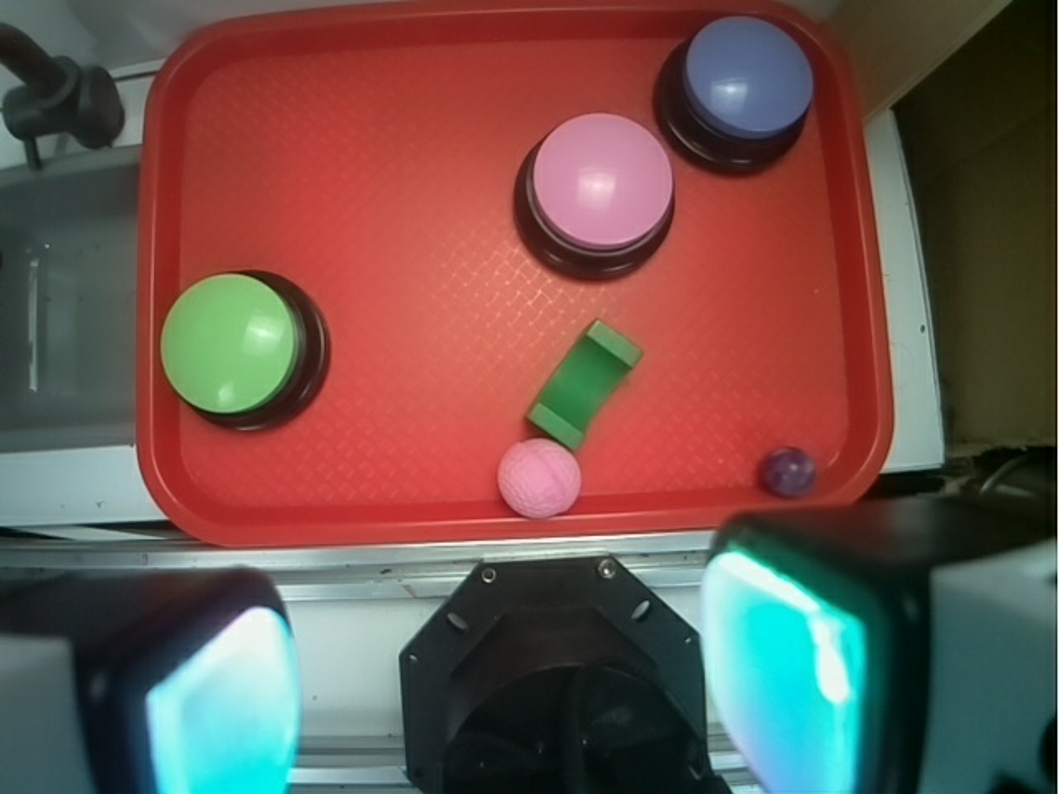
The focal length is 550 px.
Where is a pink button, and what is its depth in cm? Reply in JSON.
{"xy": [599, 182], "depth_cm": 27.6}
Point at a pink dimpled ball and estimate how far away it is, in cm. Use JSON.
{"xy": [540, 477], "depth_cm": 27.1}
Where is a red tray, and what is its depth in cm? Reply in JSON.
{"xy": [399, 182], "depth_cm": 30.5}
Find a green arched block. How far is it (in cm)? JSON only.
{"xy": [586, 387], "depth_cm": 28.4}
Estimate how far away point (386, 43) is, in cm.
30.7
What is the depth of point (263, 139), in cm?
30.4
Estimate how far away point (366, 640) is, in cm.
29.7
